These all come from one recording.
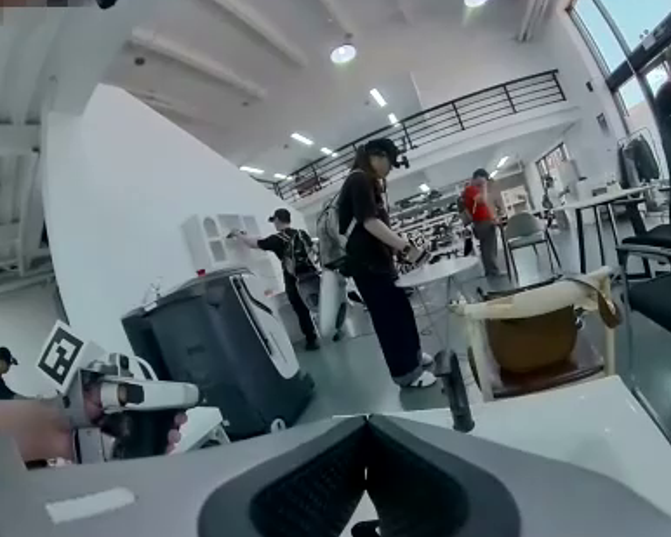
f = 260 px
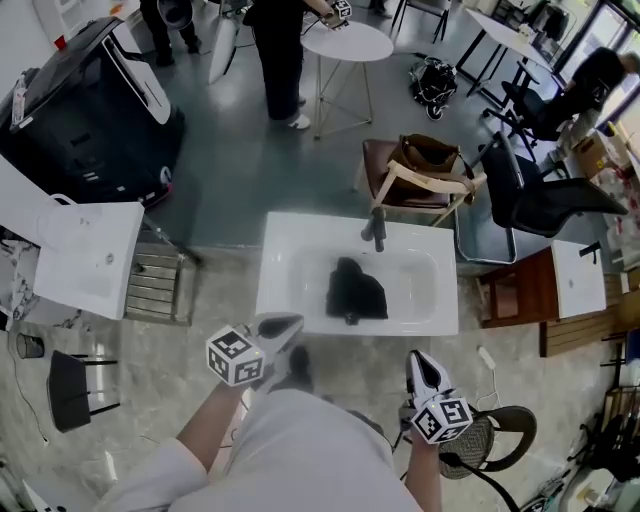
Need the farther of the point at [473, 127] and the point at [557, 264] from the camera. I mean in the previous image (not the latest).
the point at [473, 127]
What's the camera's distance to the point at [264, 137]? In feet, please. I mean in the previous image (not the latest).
20.5 feet
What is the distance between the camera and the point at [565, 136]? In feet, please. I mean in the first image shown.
14.2 feet
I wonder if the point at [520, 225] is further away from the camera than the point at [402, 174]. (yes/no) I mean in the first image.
no
